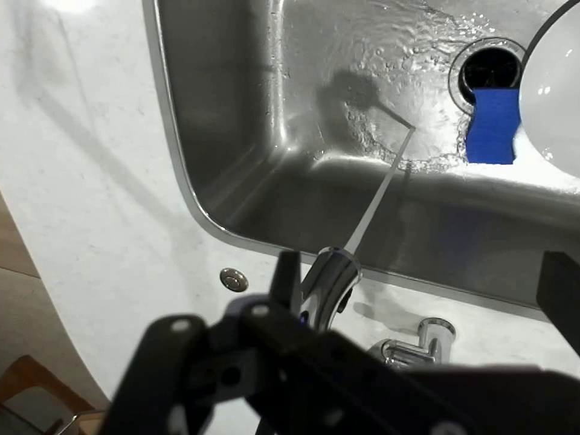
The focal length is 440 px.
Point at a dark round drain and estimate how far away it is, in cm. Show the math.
Position in the image: (492, 67)
Edge pixels: (479, 50), (494, 87)
Size in the image = √((494 − 479)² + (87 − 50)²) = 40 px
Actual size ≈ 5.8 cm
Depth = focal length × actual size ÷ size in the image = 440 × 5.8 ÷ 40 = 63.8 cm
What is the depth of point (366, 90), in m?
0.714
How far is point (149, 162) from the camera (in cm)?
60.1
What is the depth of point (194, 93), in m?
0.589
